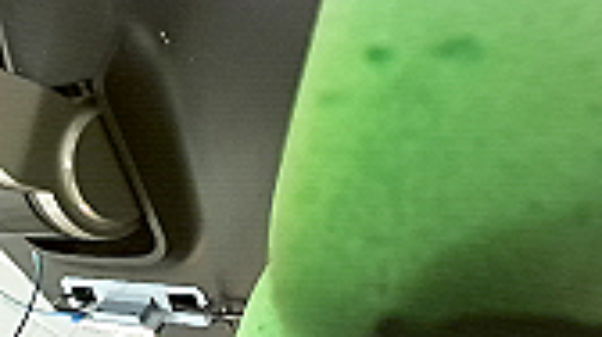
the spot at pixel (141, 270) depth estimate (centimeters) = 37.3
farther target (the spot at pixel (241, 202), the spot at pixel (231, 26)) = spot at pixel (241, 202)
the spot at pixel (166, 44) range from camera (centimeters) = 25.9
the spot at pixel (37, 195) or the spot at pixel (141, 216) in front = spot at pixel (37, 195)
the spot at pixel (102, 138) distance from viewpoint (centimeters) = 25.7
